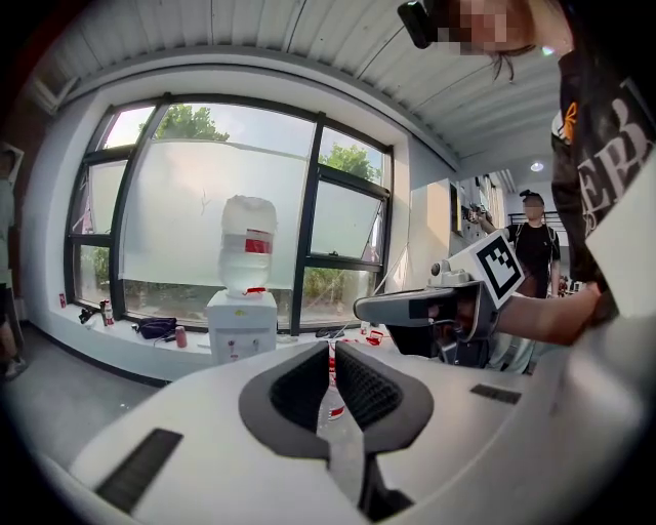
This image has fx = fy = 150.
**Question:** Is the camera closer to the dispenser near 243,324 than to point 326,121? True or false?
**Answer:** True

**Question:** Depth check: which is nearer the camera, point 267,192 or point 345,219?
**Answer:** Looks like point 267,192.

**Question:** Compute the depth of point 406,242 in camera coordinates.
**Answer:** Somewhere near 143 centimeters.

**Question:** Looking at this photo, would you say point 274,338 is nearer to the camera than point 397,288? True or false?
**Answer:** True

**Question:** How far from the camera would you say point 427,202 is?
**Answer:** It's 121 centimeters away.

